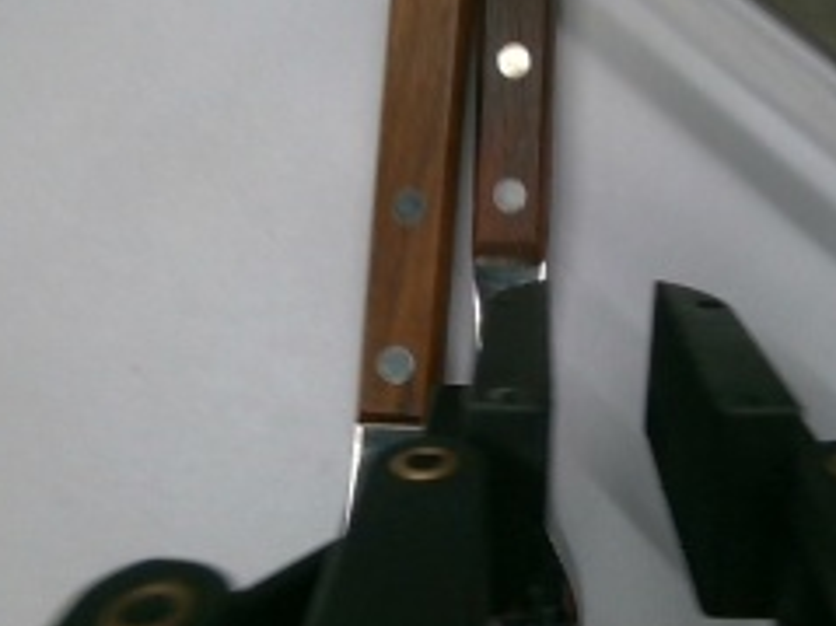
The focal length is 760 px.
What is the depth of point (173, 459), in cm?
12.7
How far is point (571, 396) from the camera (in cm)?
13.0
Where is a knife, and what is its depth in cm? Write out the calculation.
Pixel: (428, 36)
Opposite edges: (376, 211), (452, 217)
Apparent size = √((452 − 376)² + (217 − 211)²) = 76 px
Real size ≈ 1.3 cm
Distance from the camera = focal length × real size ÷ apparent size = 760 × 1.3 ÷ 76 = 13.0 cm
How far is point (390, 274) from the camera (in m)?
0.128
